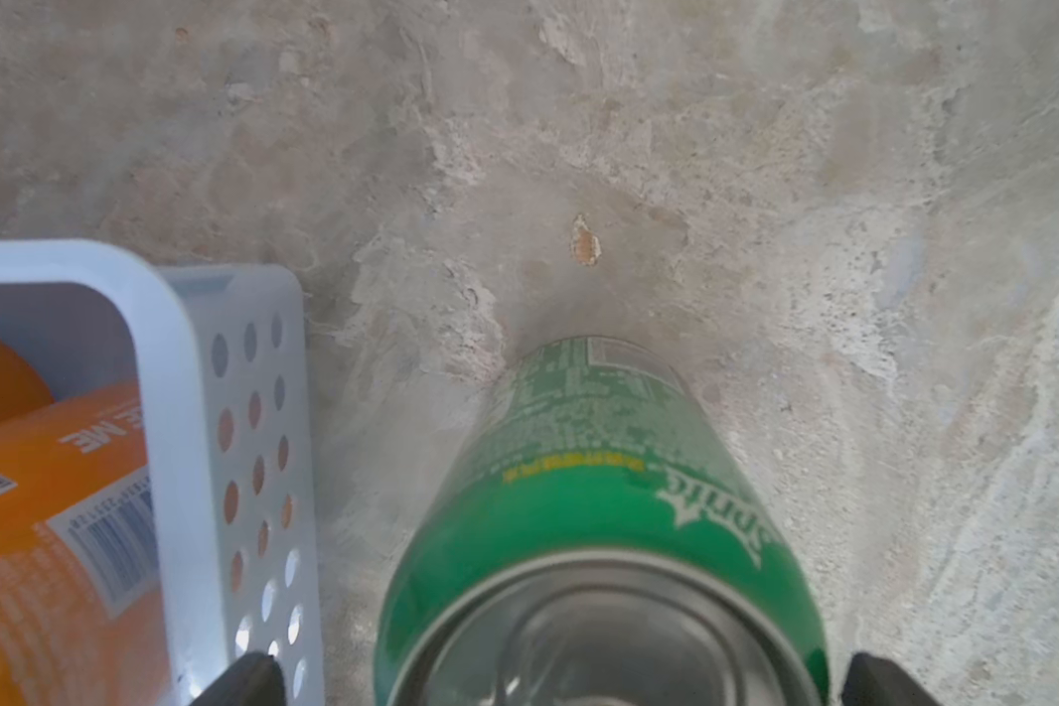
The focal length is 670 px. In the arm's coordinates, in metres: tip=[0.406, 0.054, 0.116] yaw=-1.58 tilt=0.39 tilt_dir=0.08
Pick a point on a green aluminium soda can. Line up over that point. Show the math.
Green aluminium soda can: at (596, 498)
Spot straight below the gripper: (564, 688)
Error right in the picture ~ 0.005 m
Error up in the picture ~ 0.028 m
Picture right, in the arm's axes = (cos(yaw), sin(yaw)) = (cos(-1.58), sin(-1.58)) = (-0.009, -1.000)
Picture up, in the arm's axes = (-sin(yaw), cos(yaw)) = (1.000, -0.009)
Move = error right * picture right + error up * picture up = 0.005 * (-0.009, -1.000) + 0.028 * (1.000, -0.009) = (0.028, -0.005) m
Goal = tip + move = (0.406, 0.054) + (0.028, -0.005) = (0.434, 0.049) m
Distance to move = sqrt(0.028**2 + (-0.005)**2) = 0.028 m
Lined up before the move (within 0.02 m)? 0.028 >= 0.02, so no
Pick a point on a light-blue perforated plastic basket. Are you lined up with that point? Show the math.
Light-blue perforated plastic basket: at (245, 459)
Spot straight below the gripper: (564, 688)
Error right in the picture ~ -0.066 m
Error up in the picture ~ 0.018 m
Picture right, in the arm's axes = (cos(yaw), sin(yaw)) = (cos(-1.58), sin(-1.58)) = (-0.009, -1.000)
Picture up, in the arm's axes = (-sin(yaw), cos(yaw)) = (1.000, -0.009)
Move = error right * picture right + error up * picture up = -0.066 * (-0.009, -1.000) + 0.018 * (1.000, -0.009) = (0.019, 0.066) m
Goal = tip + move = (0.406, 0.054) + (0.019, 0.066) = (0.425, 0.120) m
Distance to move = sqrt(0.019**2 + 0.066**2) = 0.069 m
Lined up (within 0.02 m)? 0.069 >= 0.02, so no
